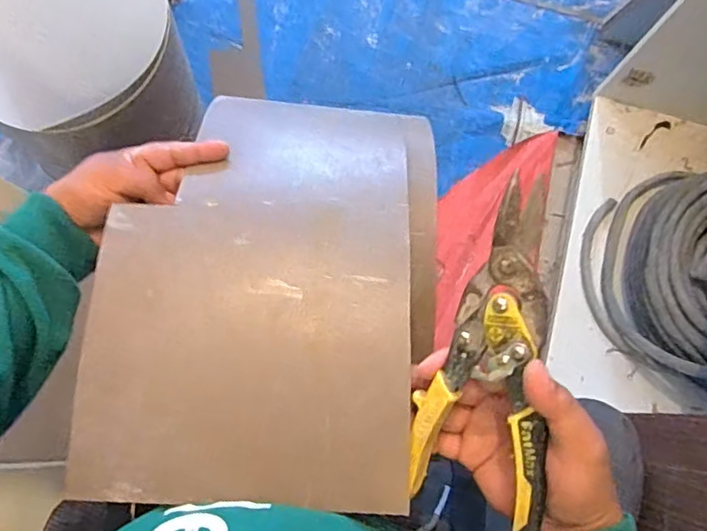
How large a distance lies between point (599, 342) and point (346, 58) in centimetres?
82.7

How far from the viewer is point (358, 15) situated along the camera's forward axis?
1354 mm

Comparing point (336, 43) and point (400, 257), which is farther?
point (336, 43)

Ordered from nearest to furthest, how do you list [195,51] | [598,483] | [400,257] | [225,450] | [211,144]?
[598,483] → [225,450] → [400,257] → [211,144] → [195,51]

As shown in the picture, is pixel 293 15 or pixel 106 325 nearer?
pixel 106 325

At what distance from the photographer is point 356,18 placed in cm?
135.3

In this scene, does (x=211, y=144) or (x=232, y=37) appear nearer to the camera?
(x=211, y=144)

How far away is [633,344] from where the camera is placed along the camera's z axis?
1.056m

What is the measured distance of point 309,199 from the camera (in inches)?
17.64

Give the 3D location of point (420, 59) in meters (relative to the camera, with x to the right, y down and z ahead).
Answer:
(0.155, -0.481, 1.335)

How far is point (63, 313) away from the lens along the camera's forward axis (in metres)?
0.424

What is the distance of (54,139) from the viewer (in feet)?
2.519

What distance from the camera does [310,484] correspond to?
0.366 meters

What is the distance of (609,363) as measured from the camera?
1.070 metres

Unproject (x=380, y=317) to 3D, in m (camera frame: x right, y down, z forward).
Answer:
(0.019, 0.037, 0.397)

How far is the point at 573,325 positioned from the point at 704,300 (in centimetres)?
20.8

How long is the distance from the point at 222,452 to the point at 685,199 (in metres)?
1.003

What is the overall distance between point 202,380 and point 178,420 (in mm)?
31

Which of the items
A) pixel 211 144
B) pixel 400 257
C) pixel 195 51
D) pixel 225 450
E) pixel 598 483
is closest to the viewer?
pixel 598 483

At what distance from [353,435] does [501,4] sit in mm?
1325

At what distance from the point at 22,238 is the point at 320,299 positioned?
230 mm

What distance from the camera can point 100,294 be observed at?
39.8 centimetres

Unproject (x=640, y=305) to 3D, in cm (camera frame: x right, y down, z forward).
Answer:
(51.4, 7.2, 103.8)
